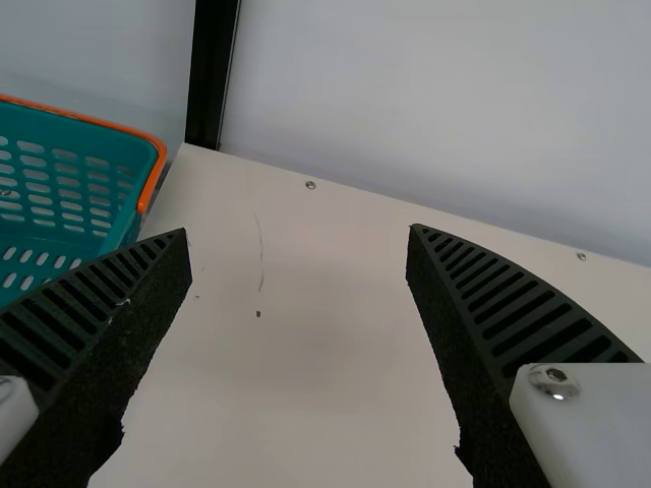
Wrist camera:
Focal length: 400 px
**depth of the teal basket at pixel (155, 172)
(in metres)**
The teal basket at pixel (155, 172) sits about 0.395 metres away.

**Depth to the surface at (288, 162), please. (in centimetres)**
I'd say 56.8 centimetres.

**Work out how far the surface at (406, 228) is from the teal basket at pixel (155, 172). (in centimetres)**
~32.8 centimetres

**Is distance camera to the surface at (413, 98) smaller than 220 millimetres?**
no

